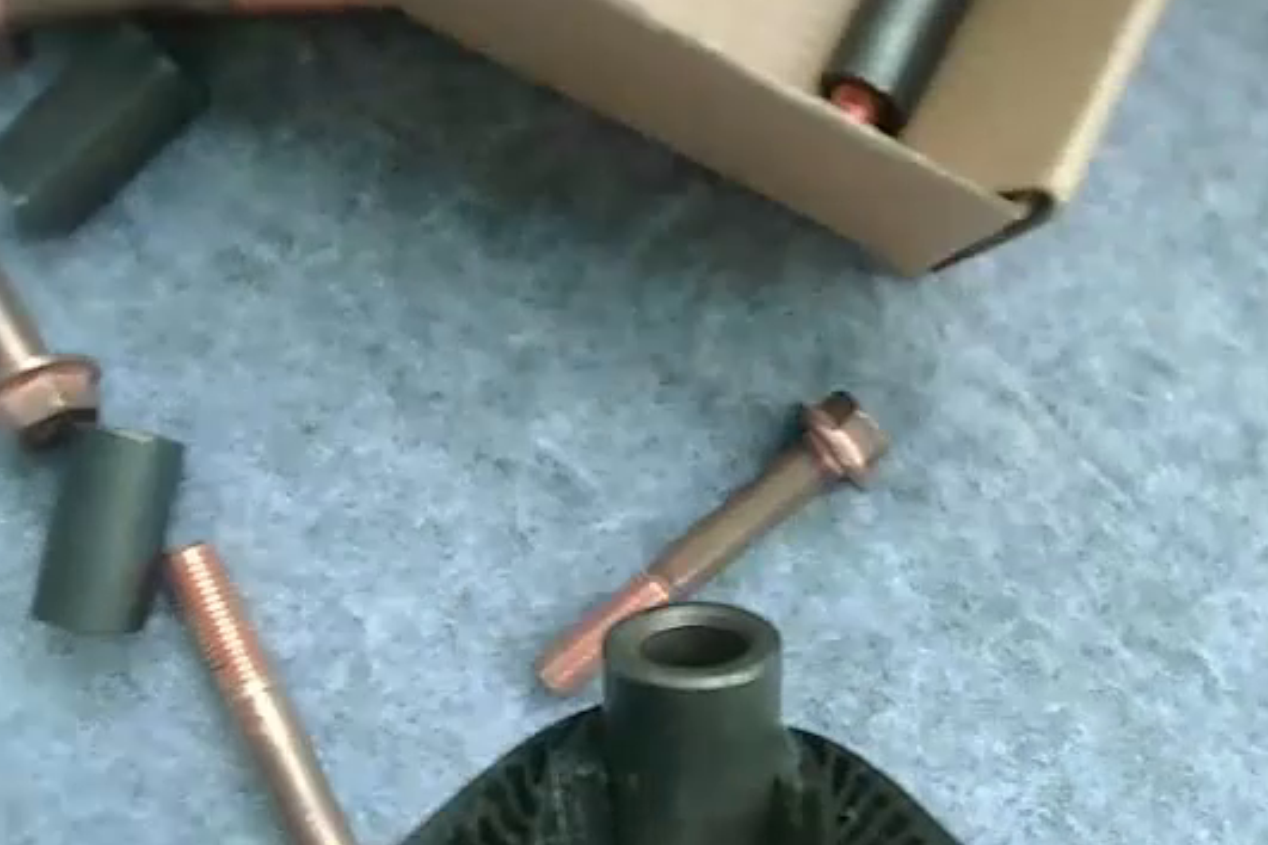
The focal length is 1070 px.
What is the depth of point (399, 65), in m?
0.197
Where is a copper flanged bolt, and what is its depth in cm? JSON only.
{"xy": [722, 543], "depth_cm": 19.4}
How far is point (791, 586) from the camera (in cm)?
20.3
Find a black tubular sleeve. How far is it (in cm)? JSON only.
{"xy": [691, 691], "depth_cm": 10.5}
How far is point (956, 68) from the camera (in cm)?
18.7
